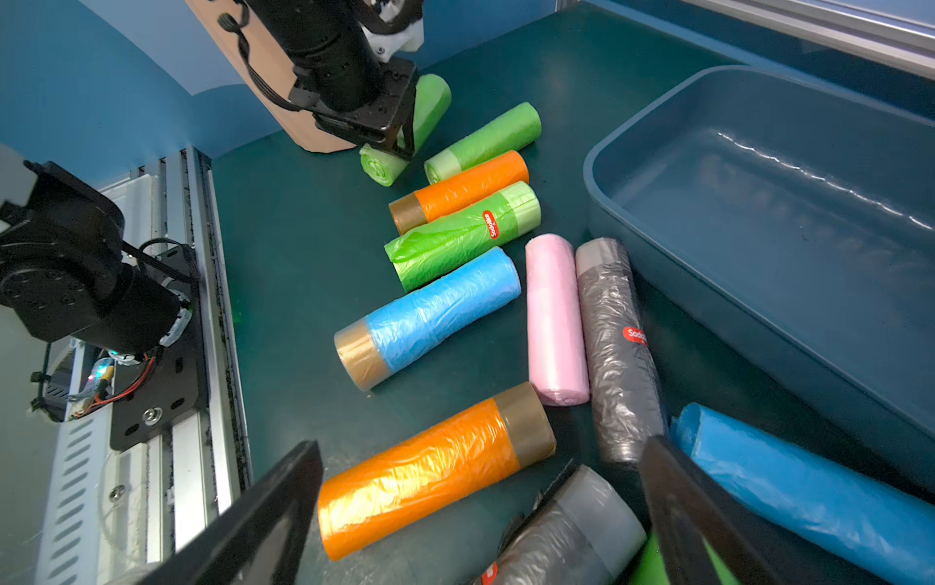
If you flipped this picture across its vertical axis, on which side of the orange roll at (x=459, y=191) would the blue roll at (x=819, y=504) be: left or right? left
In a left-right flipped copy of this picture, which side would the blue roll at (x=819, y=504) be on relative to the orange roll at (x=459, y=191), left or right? left
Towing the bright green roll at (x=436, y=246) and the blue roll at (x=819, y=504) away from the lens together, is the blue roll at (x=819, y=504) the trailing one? yes
